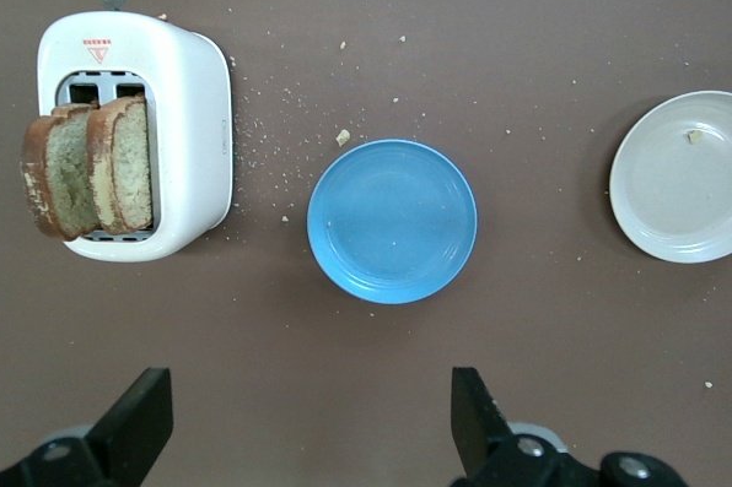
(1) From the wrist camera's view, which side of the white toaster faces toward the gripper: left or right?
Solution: Right.
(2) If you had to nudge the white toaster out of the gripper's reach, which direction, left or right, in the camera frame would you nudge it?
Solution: Left.
